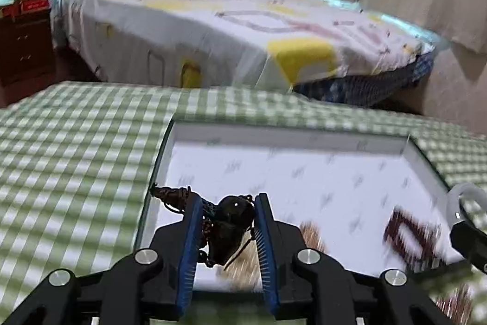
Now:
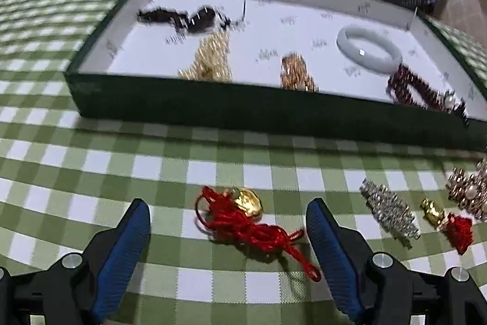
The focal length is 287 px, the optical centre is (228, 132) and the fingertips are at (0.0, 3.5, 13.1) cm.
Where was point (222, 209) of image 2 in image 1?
out of view
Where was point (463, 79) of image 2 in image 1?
[449, 206]
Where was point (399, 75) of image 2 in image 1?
[394, 224]
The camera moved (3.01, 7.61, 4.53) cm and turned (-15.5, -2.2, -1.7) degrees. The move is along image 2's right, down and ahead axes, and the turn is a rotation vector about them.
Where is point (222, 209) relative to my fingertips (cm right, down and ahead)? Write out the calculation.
In image 1: out of view, so can't triangulate
Estimated depth ≈ 11.7 cm
Right of the camera = (x − centre x) × depth ÷ focal length = (222 − 228) × 11.7 ÷ 287 = -0.2 cm
Down from the camera = (y − centre y) × depth ÷ focal length = (209 − 132) × 11.7 ÷ 287 = 3.1 cm
Offset = (right, down, depth) − fingertips = (-0.2, 3.1, 11.7) − (0.0, 3.5, 13.1) = (-0.2, -0.4, -1.4) cm
Between the fingers? yes
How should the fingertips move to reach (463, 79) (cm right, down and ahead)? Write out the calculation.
In image 1: (449, 206)
Lens distortion: too large to triangulate
Estimated depth ≈ 20.9 cm
Right of the camera ≈ 23.3 cm
Down from the camera ≈ -5.3 cm
Offset = (right, down, depth) − fingertips = (23.3, -5.3, 20.9) − (0.0, 3.5, 13.1) = (23.3, -8.8, 7.8) cm
Between the fingers? no
